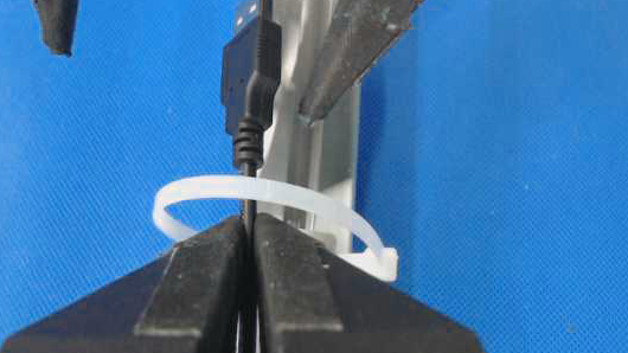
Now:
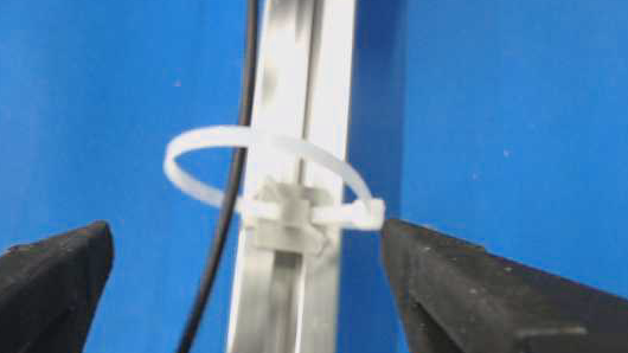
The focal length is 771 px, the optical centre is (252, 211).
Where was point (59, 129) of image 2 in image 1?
[43, 163]
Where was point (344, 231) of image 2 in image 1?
hidden
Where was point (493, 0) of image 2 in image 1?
[509, 23]
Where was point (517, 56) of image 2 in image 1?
[535, 83]
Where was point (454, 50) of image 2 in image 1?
[468, 77]
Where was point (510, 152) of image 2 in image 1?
[529, 187]
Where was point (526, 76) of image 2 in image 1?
[545, 105]
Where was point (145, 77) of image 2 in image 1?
[136, 106]
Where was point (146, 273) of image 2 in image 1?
hidden
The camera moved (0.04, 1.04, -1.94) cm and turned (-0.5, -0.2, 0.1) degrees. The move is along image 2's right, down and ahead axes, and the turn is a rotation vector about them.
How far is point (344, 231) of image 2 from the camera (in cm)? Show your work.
In image 1: hidden, so can't triangulate
Estimated depth ≈ 25.0 cm
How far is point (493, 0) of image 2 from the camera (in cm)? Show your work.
In image 1: (509, 23)
Lens distortion: small
Without the rotation = (509, 23) rotated by (0.5, 0.2, -0.1) degrees = (512, 15)
Shift in x = 512 - 493 = 19 px
Pixels from centre = 512 - 252 = 260 px
Depth = (focal length · move right - pixels from centre · move ahead) / shift = (771 · 0.04 - 260 · (-1.94)) / 19 = (30.84 - (-504.4)) / 19 = 535.24 / 19 = 28.2 cm
